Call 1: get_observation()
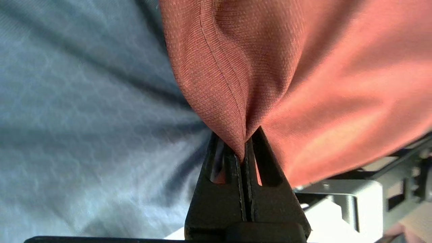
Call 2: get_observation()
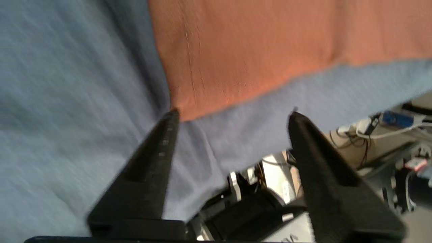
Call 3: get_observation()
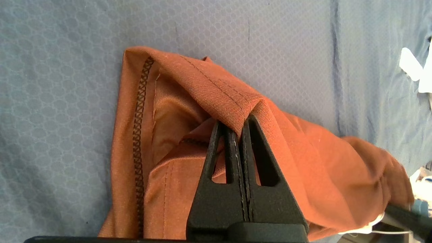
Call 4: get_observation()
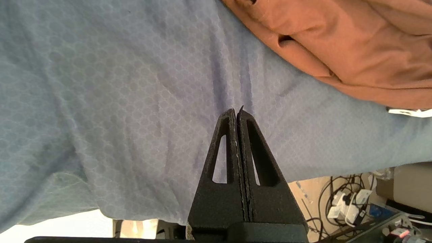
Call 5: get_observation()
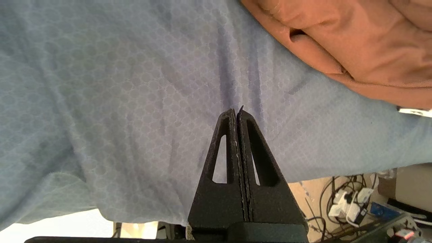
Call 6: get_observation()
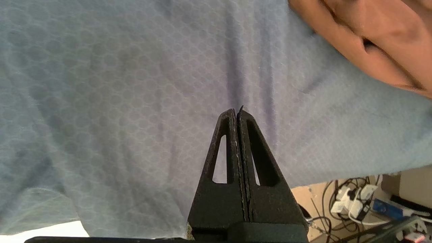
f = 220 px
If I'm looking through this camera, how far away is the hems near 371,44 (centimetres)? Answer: 23.0 cm.
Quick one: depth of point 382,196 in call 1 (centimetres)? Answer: 33.7 cm.
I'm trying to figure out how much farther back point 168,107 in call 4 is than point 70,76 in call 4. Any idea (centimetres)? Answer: 5.0 cm.
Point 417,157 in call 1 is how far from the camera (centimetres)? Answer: 36.4 cm.
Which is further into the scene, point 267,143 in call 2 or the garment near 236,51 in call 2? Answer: Point 267,143 in call 2.
